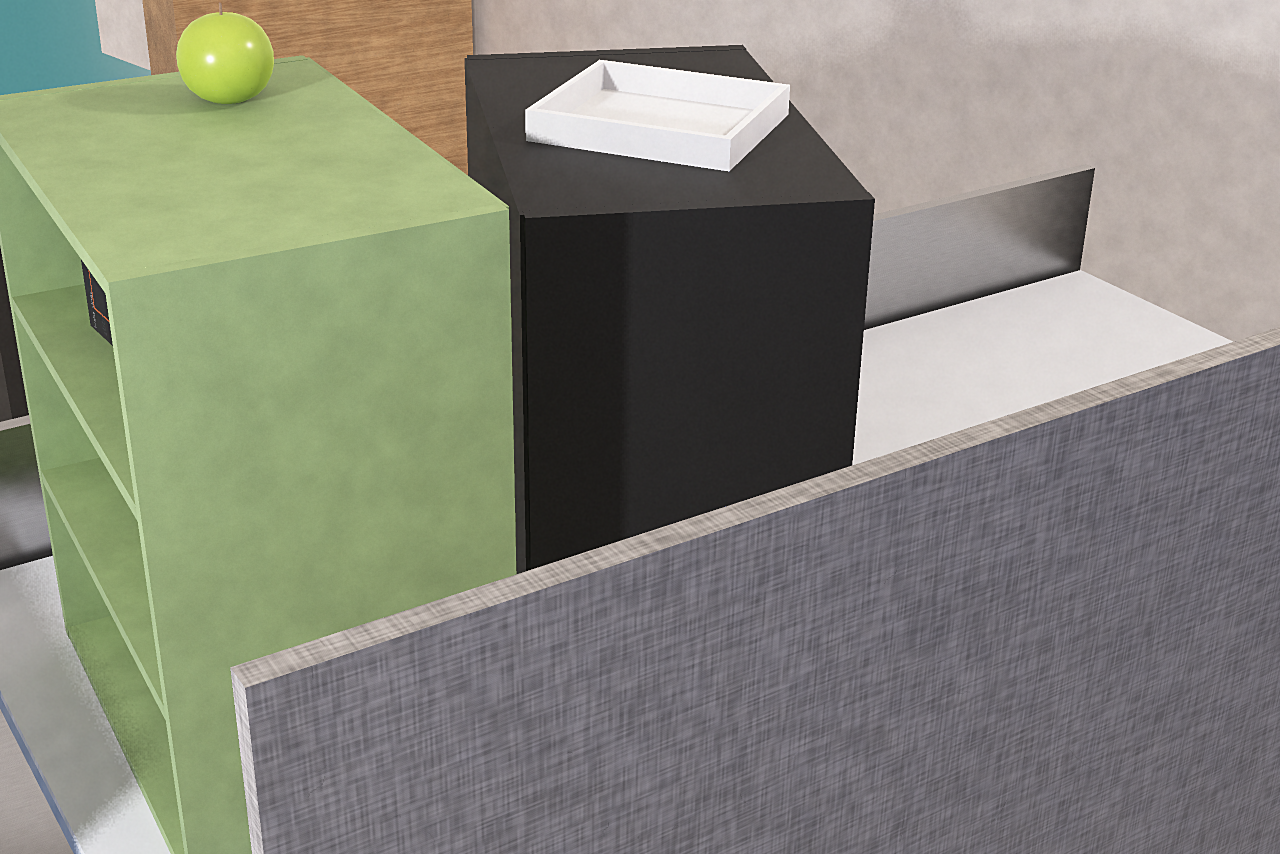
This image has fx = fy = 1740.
Say the depth of pixel 306,564. Tell me briefly.
Approximately 4.5 feet.
between the tray at 662,108 and pixel 1266,189 which is further from camera
Answer in a sentence.
Pixel 1266,189 sits farther back.
What is the depth value of pixel 444,117? Answer in a sentence.
It's roughly 16.0 feet from the lens.
Could you estimate how far pixel 119,737 is from the camera? Tell me briefly.
About 5.4 feet from the camera.
How far would I have to move to get from pixel 1266,189 to the tray at 662,108 in a straight line? Tell me briefly.
Roughly 6.9 feet.
What is the range offset of pixel 38,249 behind pixel 1169,474? Tell me briefly.
About 1.2 feet further away.
I'm wondering how far pixel 444,117 is from pixel 710,106. Tell me briefly.
Straight line: 10.8 feet.
